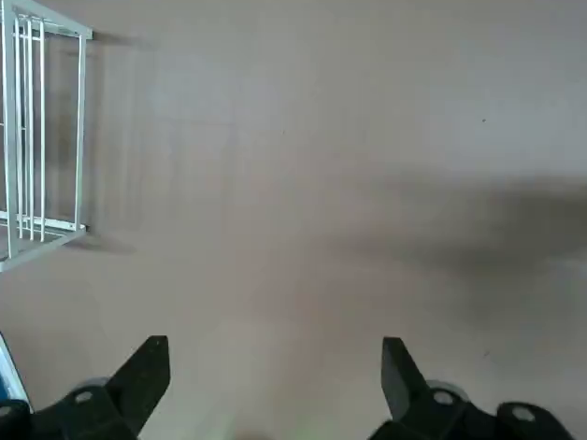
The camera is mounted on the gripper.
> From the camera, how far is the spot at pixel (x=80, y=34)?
About 52.3 cm.
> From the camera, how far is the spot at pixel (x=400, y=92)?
About 53.8 cm.
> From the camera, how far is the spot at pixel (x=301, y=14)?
About 52.0 cm.
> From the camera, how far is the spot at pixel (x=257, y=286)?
About 61.6 cm.
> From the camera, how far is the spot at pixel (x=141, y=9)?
About 52.7 cm.
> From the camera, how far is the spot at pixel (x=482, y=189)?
About 56.4 cm.
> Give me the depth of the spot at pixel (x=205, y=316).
About 63.2 cm.
